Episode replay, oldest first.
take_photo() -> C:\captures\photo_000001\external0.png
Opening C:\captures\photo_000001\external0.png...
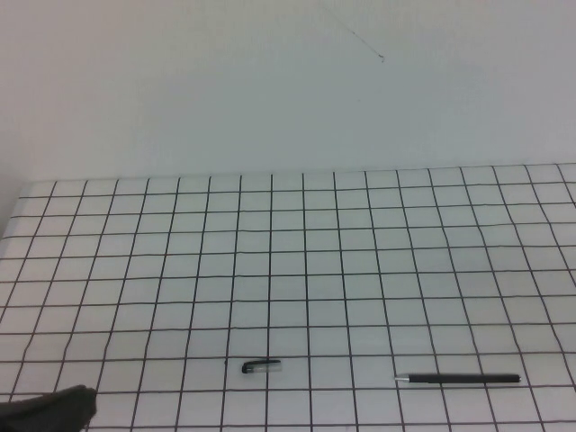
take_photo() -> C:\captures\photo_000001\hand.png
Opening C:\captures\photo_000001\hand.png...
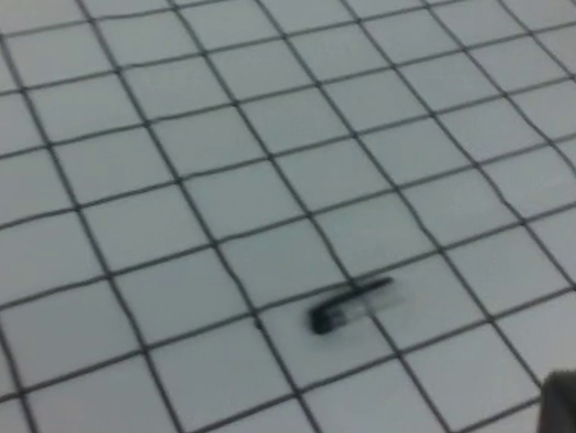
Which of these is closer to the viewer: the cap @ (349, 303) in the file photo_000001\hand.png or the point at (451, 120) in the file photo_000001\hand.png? the cap @ (349, 303) in the file photo_000001\hand.png
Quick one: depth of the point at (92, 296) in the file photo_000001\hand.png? roughly 39.4 cm
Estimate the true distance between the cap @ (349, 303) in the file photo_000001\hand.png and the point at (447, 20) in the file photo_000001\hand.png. roughly 24.3 cm
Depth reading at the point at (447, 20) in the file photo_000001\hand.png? roughly 58.2 cm
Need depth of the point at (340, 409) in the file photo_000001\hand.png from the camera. roughly 37.8 cm
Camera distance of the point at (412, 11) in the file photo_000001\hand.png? roughly 58.0 cm
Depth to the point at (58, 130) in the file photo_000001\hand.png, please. roughly 45.5 cm
